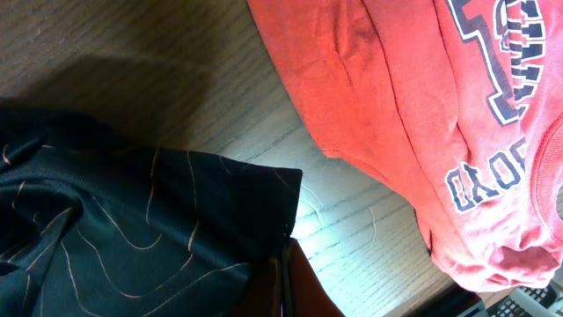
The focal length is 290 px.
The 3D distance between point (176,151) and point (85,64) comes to 5.9 cm.
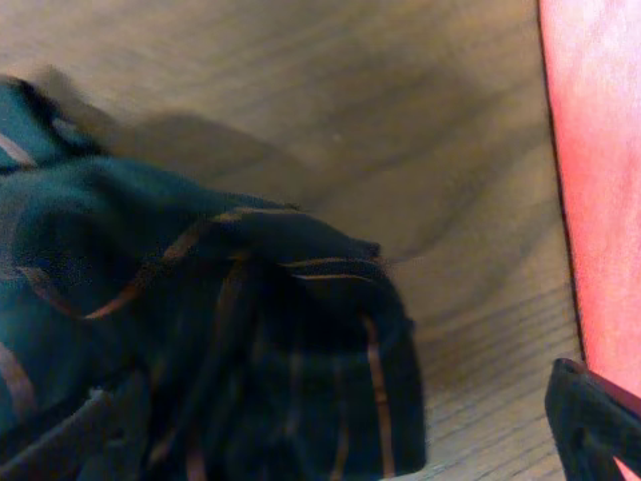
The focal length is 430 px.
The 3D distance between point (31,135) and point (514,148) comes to 12.7 cm.
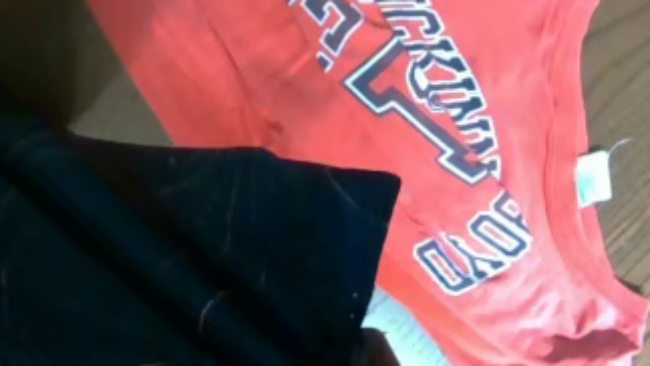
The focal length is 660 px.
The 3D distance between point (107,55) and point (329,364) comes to 29.5 cm.
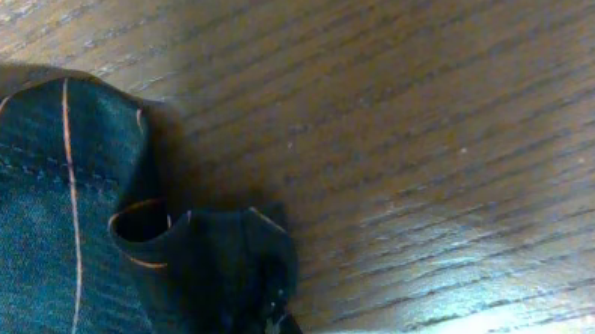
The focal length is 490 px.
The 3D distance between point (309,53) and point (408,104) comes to 1.8 cm.
